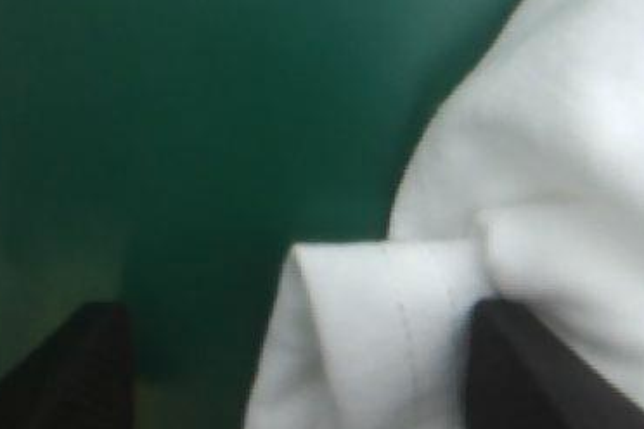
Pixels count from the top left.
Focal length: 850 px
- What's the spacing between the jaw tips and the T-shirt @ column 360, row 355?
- 0.8 cm
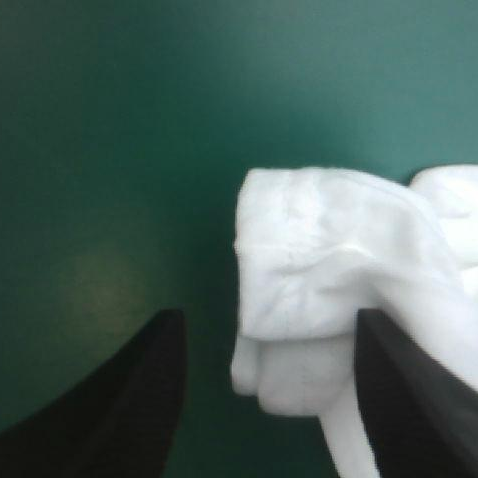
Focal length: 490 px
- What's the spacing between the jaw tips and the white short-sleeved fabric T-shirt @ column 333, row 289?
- 2.0 cm
